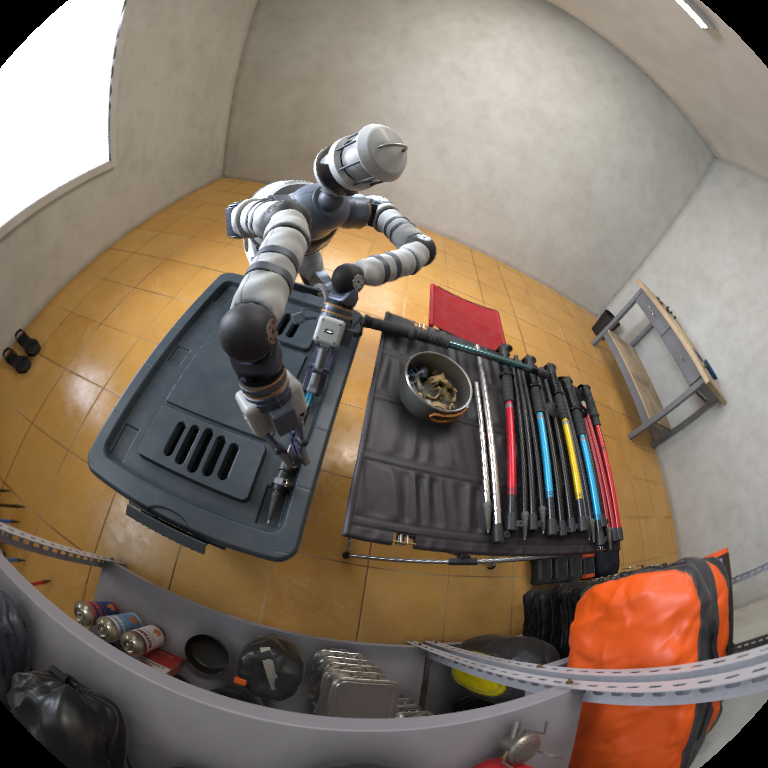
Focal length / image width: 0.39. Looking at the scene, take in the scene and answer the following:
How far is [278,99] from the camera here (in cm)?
168.3

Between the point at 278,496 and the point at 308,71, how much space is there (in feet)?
9.991

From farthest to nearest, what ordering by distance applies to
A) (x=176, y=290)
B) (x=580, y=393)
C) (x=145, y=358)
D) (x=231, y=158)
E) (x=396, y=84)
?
(x=231, y=158) → (x=396, y=84) → (x=176, y=290) → (x=145, y=358) → (x=580, y=393)

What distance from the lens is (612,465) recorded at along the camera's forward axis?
4.997ft

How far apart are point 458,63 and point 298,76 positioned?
133.8cm

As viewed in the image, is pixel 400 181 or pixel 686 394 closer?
pixel 686 394

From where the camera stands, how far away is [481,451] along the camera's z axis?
23.64 inches

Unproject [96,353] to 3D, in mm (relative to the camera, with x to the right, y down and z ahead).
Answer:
(-1298, -138, 905)

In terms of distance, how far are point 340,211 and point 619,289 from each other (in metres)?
3.541

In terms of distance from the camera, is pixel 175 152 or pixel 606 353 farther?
pixel 606 353

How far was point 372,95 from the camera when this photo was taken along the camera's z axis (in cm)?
166.9

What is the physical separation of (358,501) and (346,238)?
202.8cm

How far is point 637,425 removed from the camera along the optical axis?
1.941 metres

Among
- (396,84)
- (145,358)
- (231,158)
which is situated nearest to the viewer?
(145,358)

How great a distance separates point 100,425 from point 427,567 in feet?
4.348

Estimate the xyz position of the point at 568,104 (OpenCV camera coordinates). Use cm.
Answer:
(156.1, -236.5, 138.3)

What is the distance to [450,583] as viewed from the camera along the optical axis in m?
0.882

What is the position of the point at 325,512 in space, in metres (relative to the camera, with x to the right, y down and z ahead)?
(-0.194, 0.427, 0.921)

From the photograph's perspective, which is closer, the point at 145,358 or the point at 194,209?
the point at 145,358

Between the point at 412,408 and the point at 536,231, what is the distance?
280.8 centimetres

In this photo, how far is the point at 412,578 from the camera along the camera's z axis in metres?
0.863

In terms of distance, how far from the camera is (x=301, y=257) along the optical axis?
388 mm

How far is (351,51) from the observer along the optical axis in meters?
1.334
